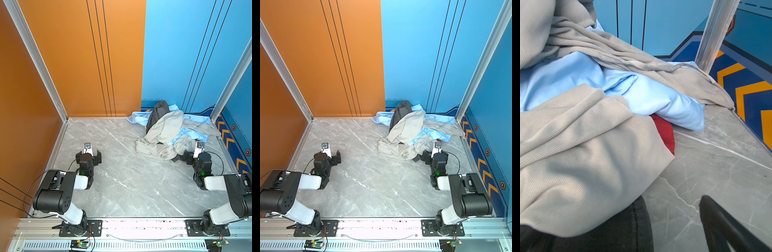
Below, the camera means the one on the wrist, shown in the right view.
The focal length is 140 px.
Only counting the approach direction, the light blue cloth located at x=650, y=93 is forward of the fingertip plane by 109 millimeters.
The light grey garment located at x=563, y=153 sits 56 millimeters from the gripper's fingertips.
Along its own axes, the gripper should go toward the light blue cloth located at x=650, y=93 by 28 millimeters to the right and 38 millimeters up.
